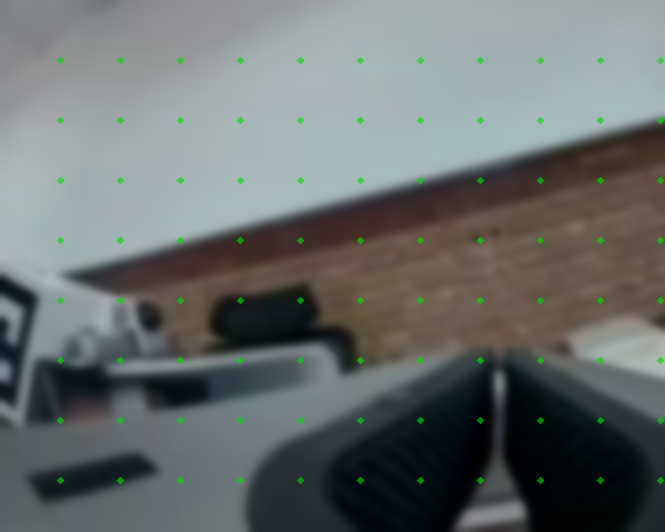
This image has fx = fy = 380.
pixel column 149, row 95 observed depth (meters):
2.00
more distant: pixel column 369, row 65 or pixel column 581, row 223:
pixel column 369, row 65
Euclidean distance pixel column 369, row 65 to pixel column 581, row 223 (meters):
1.02
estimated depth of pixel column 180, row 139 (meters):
1.85
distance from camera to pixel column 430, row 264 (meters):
1.42
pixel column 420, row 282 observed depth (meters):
1.44
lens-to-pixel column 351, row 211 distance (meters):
1.57
